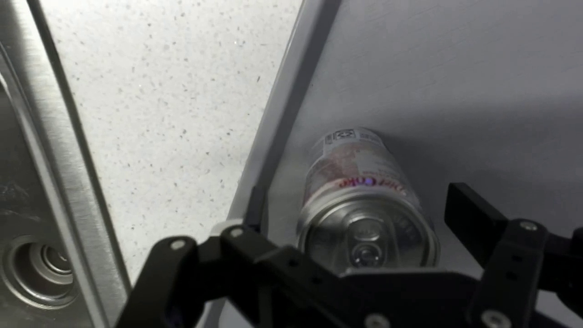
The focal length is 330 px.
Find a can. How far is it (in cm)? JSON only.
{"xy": [365, 196], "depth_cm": 12.5}
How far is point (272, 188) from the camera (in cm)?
23.7
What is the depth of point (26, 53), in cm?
22.2
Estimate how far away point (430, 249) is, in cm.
13.0
